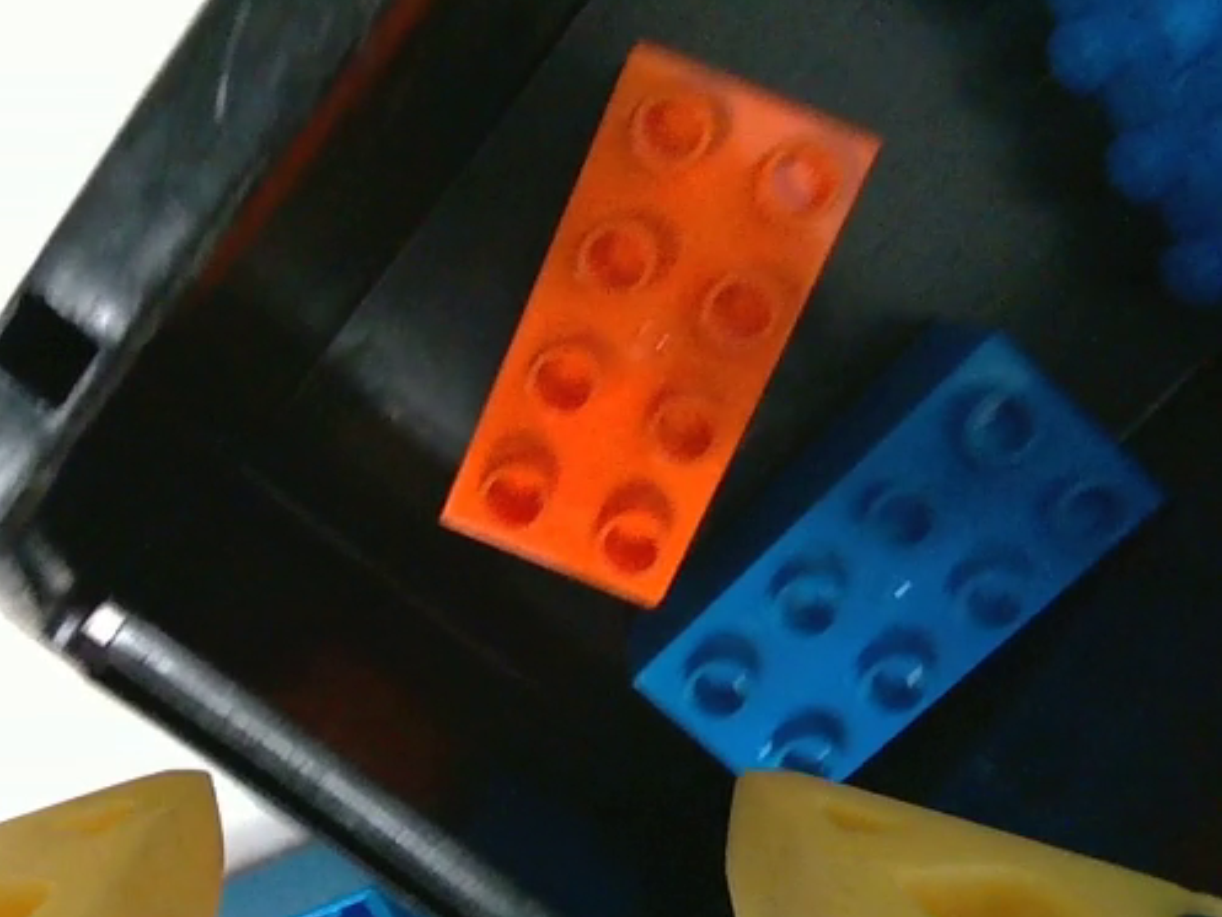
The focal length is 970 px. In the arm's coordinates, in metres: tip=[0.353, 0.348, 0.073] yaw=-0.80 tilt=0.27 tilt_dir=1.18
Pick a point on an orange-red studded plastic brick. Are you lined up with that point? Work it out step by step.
Orange-red studded plastic brick: pixel (711, 195)
Spot straight below the gripper: (515, 598)
Error right in the image ≈ 0.025 m
Error up in the image ≈ 0.060 m
Image right, in the arm's axes = (cos(yaw), sin(yaw)) = (cos(-0.80), sin(-0.80)) = (0.697, -0.717)
Image up, in the arm's axes = (-sin(yaw), cos(yaw)) = (0.717, 0.697)
Move = error right × image right + error up × image up = 0.025 × (0.697, -0.717) + 0.060 × (0.717, 0.697) = (0.060, 0.024) m
Goal = tip + move = (0.353, 0.348) + (0.060, 0.024) = (0.413, 0.372) m
Length of the move = √(0.060² + 0.024²) = 0.065 m
Lined up (within 0.02 m)? 0.065 ≥ 0.02, so no
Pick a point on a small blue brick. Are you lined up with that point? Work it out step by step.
Small blue brick: pixel (965, 497)
Spot straight below the gripper: (515, 598)
Error right in the image ≈ 0.058 m
Error up in the image ≈ 0.023 m
Image right, in the arm's axes = (cos(yaw), sin(yaw)) = (cos(-0.80), sin(-0.80)) = (0.697, -0.717)
Image up, in the arm's axes = (-sin(yaw), cos(yaw)) = (0.717, 0.697)
Move = error right × image right + error up × image up = 0.058 × (0.697, -0.717) + 0.023 × (0.717, 0.697) = (0.057, -0.026) m
Goal = tip + move = (0.353, 0.348) + (0.057, -0.026) = (0.410, 0.322) m
Length of the move = √(0.057² + (-0.026)²) = 0.063 m
Lined up (within 0.02 m)? 0.063 ≥ 0.02, so no
